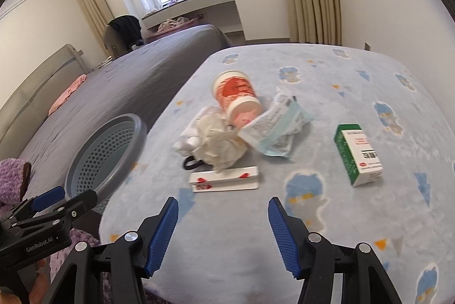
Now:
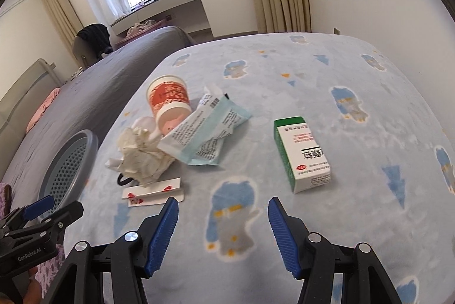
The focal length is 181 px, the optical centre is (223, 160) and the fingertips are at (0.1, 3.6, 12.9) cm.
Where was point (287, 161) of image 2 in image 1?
[351, 158]
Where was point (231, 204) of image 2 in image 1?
[304, 193]
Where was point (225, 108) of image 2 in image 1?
[296, 109]
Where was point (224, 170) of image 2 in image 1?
[295, 163]
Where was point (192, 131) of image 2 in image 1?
[271, 125]
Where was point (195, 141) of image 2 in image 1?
[274, 134]
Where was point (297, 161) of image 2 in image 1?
[359, 159]
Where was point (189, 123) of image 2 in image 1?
[269, 117]
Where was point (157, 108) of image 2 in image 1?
[229, 99]
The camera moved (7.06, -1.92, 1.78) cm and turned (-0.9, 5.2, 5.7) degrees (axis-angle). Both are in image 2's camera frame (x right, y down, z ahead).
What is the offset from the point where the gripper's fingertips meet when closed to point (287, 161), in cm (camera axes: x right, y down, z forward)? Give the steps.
Same point in image 1: (351, 158)
Lens distortion: too large to triangulate
Depth ≈ 16.8 cm
Right of the camera ≈ 6.2 cm
Down from the camera ≈ 0.1 cm
From the fingertips = (right, down, depth) - fingertips = (6.2, 0.1, 16.8) - (0.1, 3.6, 12.9) = (6.1, -3.5, 3.9) cm
Between the fingers? no
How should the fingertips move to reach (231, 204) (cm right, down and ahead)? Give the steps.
Same point in image 1: (304, 193)
Lens distortion: too large to triangulate
Depth ≈ 18.4 cm
Right of the camera = (x - centre x) · depth / focal length = (231 - 223) · 18.4 / 181 = 0.8 cm
Down from the camera = (y - centre y) · depth / focal length = (204 - 160) · 18.4 / 181 = 4.5 cm
From the fingertips = (right, down, depth) - fingertips = (0.8, 4.5, 18.4) - (0.1, 3.6, 12.9) = (0.7, 0.9, 5.5) cm
Between the fingers? no
